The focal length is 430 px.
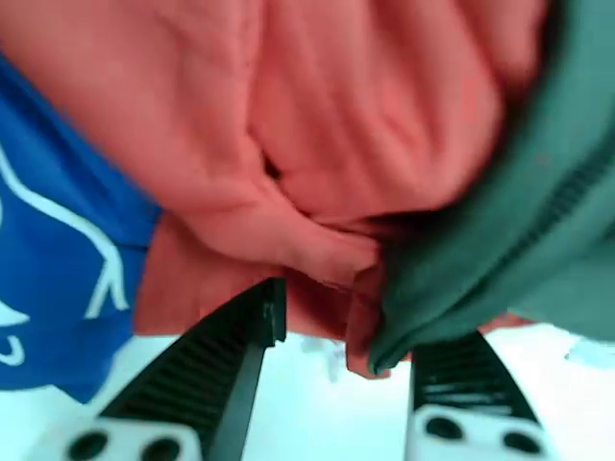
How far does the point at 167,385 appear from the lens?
0.087 m

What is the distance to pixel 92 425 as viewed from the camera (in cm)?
7.5

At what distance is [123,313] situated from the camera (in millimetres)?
154

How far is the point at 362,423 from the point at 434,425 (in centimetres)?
11.1

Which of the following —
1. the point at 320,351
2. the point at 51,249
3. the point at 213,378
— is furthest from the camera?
the point at 320,351

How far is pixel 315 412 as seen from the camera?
17.7 centimetres

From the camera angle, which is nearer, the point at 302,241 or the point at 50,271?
the point at 302,241

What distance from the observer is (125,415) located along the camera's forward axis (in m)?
0.080

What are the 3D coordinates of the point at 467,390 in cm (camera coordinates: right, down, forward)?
(3.1, 3.1, 8.5)

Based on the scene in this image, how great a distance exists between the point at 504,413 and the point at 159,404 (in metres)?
0.064

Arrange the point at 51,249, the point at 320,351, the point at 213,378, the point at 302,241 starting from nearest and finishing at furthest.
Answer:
the point at 213,378 < the point at 302,241 < the point at 51,249 < the point at 320,351

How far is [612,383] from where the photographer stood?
0.548ft

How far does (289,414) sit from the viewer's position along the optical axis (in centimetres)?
17.7

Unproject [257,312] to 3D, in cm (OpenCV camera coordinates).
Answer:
(-1.3, 2.1, 11.3)

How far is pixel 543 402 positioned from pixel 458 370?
11.1 centimetres

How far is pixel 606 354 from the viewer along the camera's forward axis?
6.48 inches

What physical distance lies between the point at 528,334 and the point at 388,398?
0.059 meters

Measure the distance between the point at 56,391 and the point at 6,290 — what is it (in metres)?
0.061

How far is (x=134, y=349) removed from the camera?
169 millimetres

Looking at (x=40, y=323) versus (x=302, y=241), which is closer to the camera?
(x=302, y=241)

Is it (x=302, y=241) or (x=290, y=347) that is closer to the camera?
(x=302, y=241)

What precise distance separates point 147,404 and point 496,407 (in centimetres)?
6.5

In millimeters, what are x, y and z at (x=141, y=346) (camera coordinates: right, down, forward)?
(-64, 45, 168)
